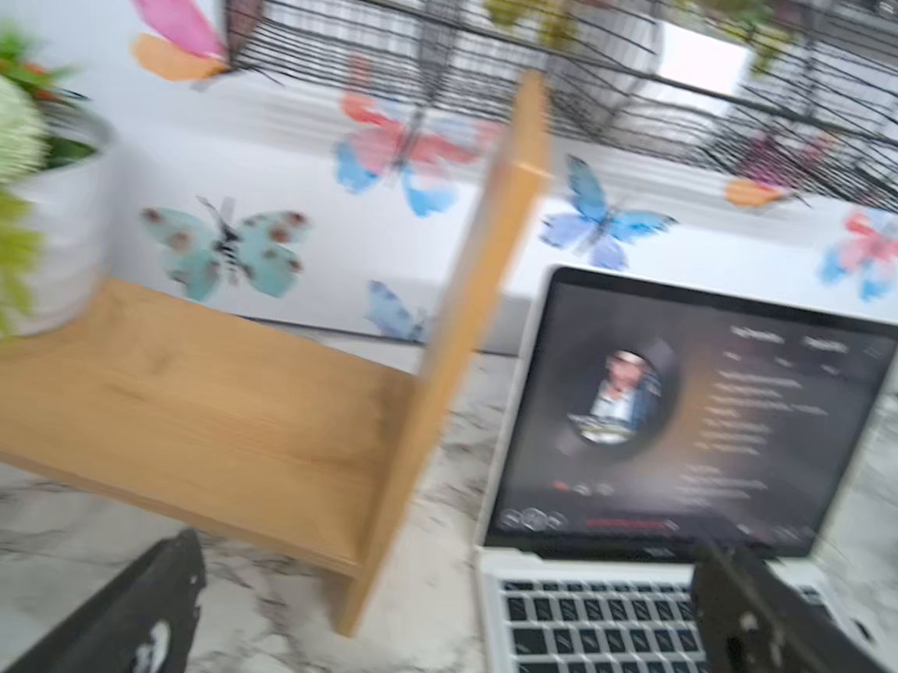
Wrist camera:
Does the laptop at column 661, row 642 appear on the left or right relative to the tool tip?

right

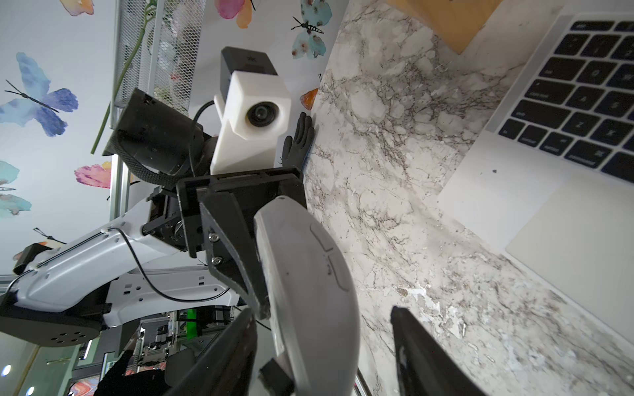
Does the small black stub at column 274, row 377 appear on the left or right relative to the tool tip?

left

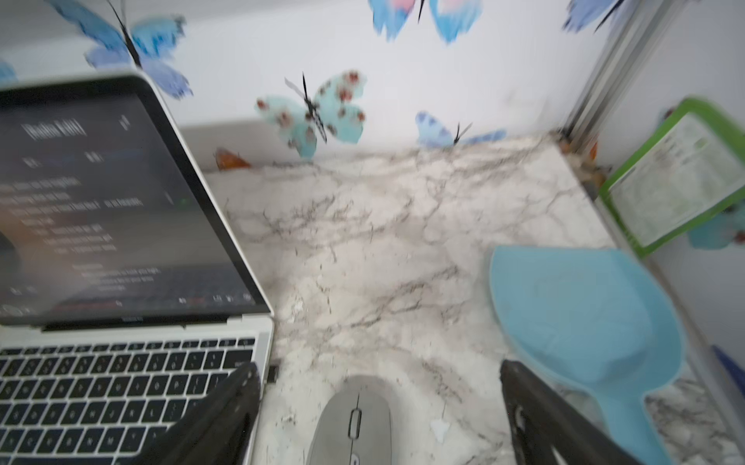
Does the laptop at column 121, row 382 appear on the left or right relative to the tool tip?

left

